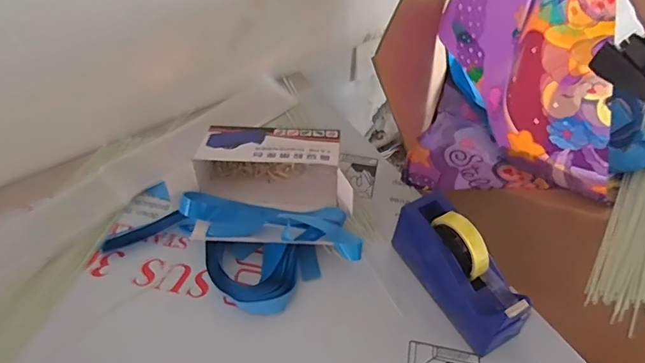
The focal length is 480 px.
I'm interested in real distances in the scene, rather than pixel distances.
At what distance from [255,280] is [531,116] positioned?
1.483 ft

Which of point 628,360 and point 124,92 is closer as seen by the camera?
point 124,92

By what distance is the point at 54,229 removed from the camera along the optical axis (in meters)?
0.731

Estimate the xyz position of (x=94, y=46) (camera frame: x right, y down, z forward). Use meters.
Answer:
(-0.343, -0.202, 0.741)

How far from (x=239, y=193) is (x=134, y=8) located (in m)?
0.321

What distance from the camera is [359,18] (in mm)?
972

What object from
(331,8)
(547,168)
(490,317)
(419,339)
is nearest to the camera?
(490,317)

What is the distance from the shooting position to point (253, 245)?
2.248 ft

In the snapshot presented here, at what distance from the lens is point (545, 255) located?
1.034 meters

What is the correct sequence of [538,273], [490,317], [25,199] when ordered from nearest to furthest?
[490,317] → [25,199] → [538,273]

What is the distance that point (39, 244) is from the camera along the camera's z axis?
28.24 inches

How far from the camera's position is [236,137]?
739 millimetres

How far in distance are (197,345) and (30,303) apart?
0.241 m

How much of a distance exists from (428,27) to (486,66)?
12.4 cm

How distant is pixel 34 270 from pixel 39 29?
0.337 meters

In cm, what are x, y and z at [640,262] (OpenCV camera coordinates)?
(42.7, 10.8, 62.3)

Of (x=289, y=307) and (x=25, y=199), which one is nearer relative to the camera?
(x=289, y=307)

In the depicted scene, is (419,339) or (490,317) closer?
(490,317)

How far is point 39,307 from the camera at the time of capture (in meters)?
0.650

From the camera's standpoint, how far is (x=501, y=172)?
0.738 meters

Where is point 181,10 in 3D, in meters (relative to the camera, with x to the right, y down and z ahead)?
(-0.223, -0.270, 0.776)

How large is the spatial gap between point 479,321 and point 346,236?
200 mm

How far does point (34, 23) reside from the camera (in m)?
0.673
